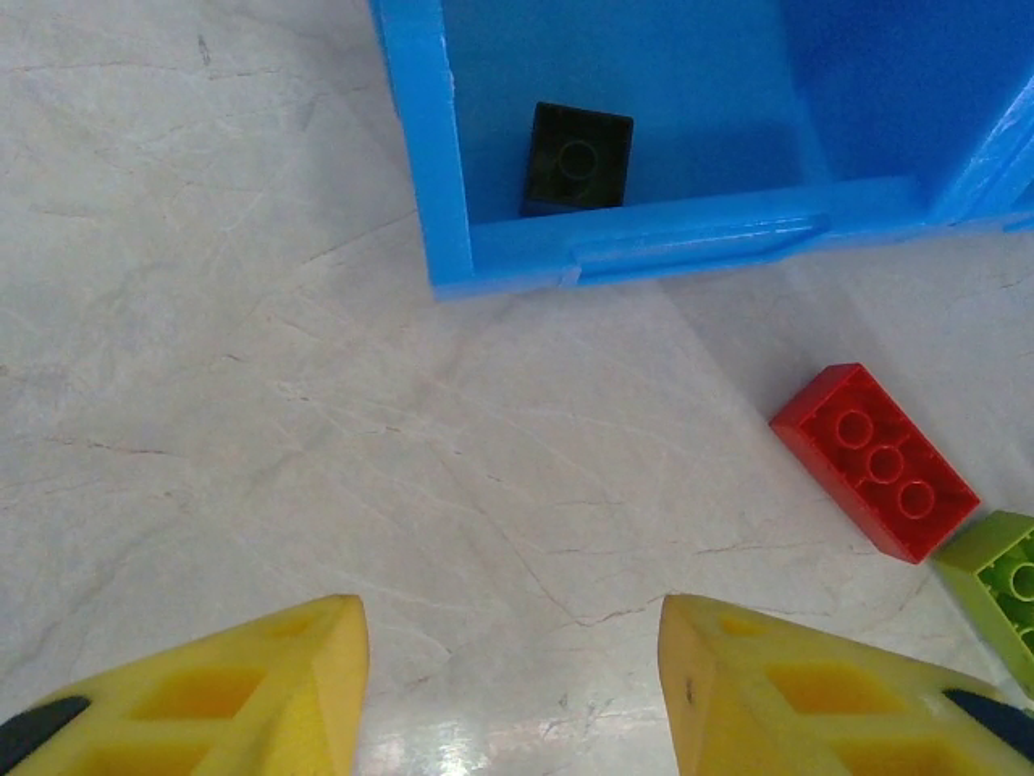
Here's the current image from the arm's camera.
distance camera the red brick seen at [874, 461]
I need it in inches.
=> About 8 inches.
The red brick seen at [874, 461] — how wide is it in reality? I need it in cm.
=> It measures about 4 centimetres.
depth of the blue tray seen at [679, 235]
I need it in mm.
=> Roughly 175 millimetres.
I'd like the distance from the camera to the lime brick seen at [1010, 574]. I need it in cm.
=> Roughly 21 centimetres.
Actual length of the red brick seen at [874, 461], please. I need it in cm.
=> 7 centimetres or so.
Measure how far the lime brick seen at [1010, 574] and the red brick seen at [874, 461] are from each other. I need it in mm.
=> ~59 millimetres
